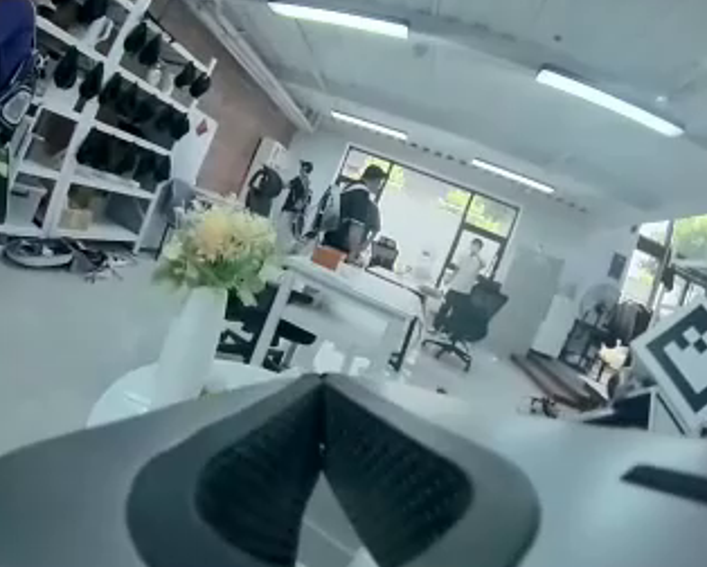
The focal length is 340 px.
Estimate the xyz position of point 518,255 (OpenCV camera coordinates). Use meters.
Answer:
(2.578, -0.364, 5.121)

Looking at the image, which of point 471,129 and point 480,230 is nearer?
point 471,129

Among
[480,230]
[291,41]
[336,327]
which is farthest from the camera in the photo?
[480,230]

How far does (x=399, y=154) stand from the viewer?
4.809 m

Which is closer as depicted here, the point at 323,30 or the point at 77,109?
the point at 77,109

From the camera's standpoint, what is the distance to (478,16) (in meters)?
2.038

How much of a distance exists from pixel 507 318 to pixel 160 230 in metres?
5.050

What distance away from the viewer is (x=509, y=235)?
485.5 centimetres

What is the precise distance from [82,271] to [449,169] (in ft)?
15.557

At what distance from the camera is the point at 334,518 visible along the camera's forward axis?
1.201ft

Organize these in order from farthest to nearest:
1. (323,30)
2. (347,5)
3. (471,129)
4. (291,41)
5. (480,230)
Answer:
(480,230)
(471,129)
(291,41)
(323,30)
(347,5)

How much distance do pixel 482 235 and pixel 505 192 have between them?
2.478 ft

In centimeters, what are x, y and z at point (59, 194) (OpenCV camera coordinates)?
(-199.2, -51.5, 175.6)

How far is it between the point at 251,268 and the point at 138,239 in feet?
9.692

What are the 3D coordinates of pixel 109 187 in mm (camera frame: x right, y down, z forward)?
(-1920, -683, 2188)

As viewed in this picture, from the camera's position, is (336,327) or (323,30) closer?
(336,327)

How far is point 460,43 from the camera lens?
2226 millimetres

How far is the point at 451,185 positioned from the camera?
15.840 ft

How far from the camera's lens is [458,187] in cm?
482.3

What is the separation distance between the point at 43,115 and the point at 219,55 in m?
2.411

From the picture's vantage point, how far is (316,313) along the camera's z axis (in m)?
1.602

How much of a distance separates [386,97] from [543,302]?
3.984 meters

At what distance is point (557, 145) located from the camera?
357.6 centimetres
